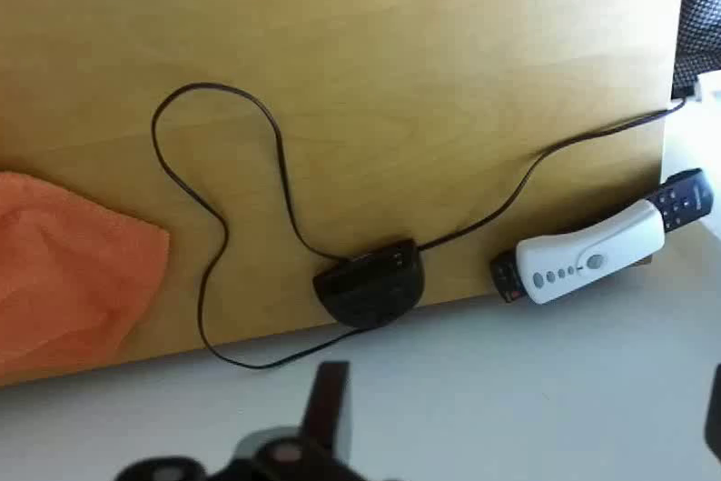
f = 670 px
The true length of the white remote, not its pixel size, is 0.136 metres.
In reality, the white remote is 0.049 metres wide.
From where the picture was taken, the white remote is about 0.610 metres away.
